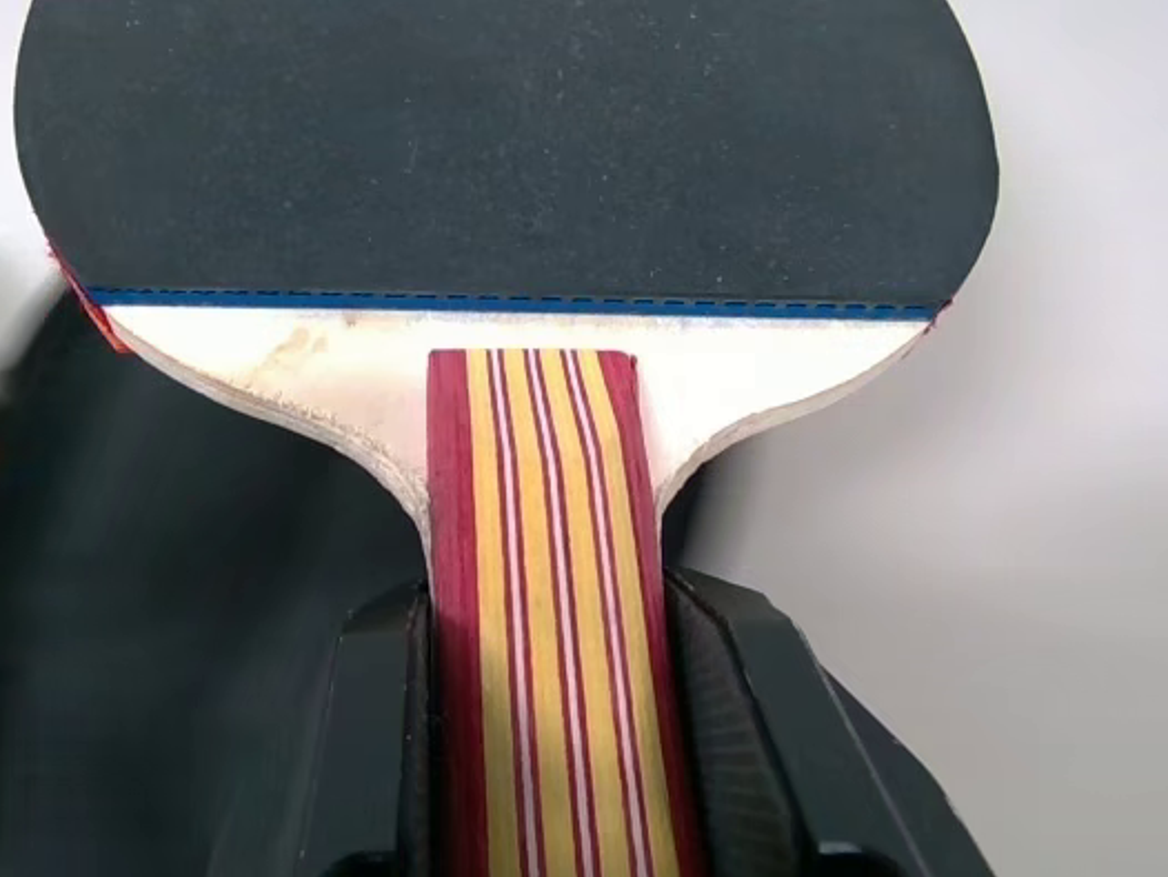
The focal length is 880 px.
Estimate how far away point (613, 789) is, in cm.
7.6
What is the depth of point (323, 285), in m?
0.11
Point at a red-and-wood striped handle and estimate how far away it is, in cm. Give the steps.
Pixel: (571, 829)
Endpoints: (443, 699), (671, 692)
Apparent size = sqrt((671 - 443)^2 + (699 - 692)^2) = 228 px
Real size ≈ 2.1 cm
Distance from the camera = focal length * real size / apparent size = 880 * 2.1 / 228 = 8.1 cm
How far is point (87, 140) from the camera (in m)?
0.12
